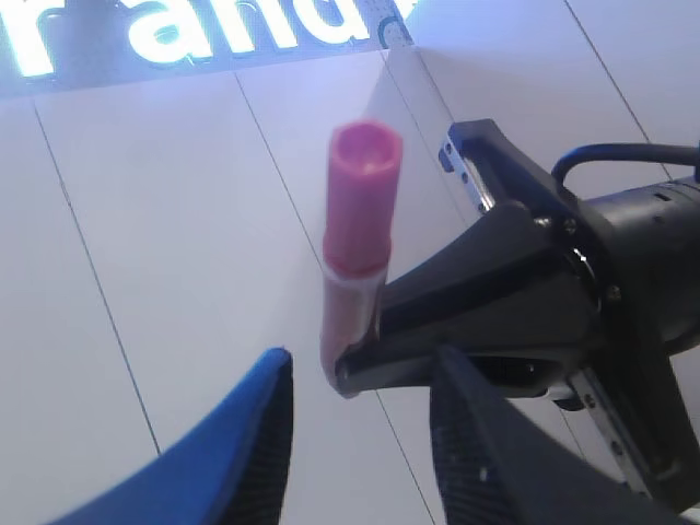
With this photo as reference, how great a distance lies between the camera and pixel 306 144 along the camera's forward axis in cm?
119.6

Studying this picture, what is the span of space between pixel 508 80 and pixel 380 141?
1277 millimetres

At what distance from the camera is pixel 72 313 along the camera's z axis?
2.851 ft

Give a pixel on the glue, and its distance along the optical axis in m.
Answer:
[359,202], 0.084 m

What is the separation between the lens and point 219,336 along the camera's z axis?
37.24 inches

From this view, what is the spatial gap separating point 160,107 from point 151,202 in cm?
21.9

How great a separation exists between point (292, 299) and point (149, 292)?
256mm

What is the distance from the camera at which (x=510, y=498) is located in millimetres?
66

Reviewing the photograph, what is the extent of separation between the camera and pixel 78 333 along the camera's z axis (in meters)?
0.861

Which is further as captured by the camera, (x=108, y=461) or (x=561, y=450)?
(x=108, y=461)

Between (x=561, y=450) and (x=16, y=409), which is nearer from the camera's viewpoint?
(x=561, y=450)

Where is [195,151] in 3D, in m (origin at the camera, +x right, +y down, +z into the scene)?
(-0.312, -0.187, 1.081)

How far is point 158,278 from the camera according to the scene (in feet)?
3.099

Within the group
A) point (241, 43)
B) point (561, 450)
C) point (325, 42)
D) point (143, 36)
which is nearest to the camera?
point (561, 450)

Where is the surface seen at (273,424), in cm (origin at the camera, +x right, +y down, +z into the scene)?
(-1.4, 3.3, 9.8)

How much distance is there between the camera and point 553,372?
176 millimetres

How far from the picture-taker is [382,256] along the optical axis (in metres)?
0.102

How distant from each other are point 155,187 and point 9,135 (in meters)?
0.256
